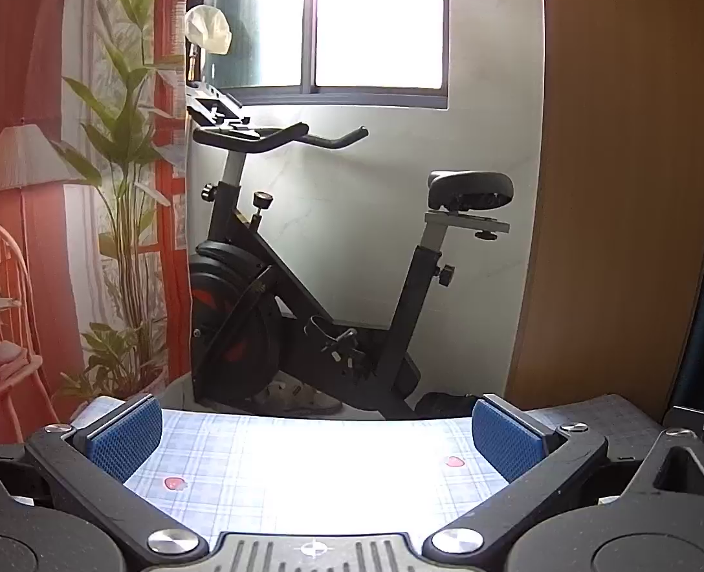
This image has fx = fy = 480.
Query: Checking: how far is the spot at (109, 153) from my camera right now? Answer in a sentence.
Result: The range from the camera to the spot at (109, 153) is 959 mm.
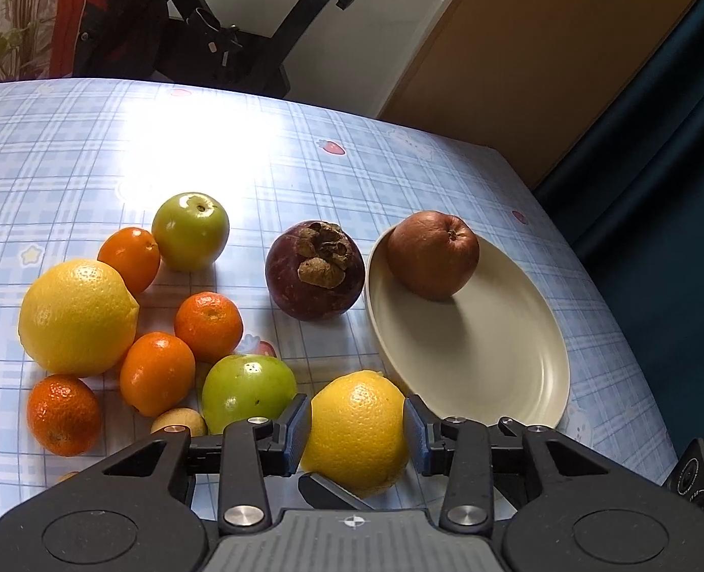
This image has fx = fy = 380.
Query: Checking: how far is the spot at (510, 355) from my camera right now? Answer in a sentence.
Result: The range from the camera to the spot at (510, 355) is 288 mm.
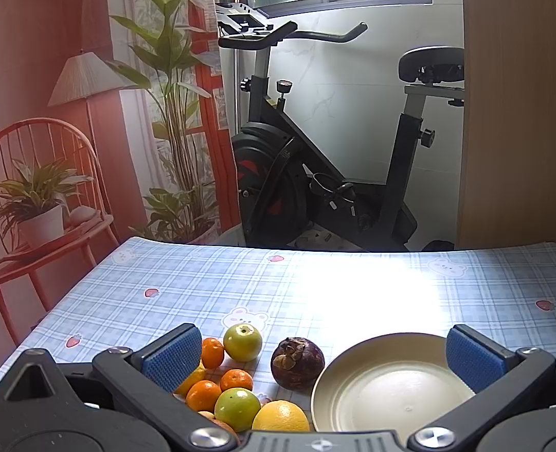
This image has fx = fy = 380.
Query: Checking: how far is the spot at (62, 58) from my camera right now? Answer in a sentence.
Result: The range from the camera to the spot at (62, 58) is 839 mm.
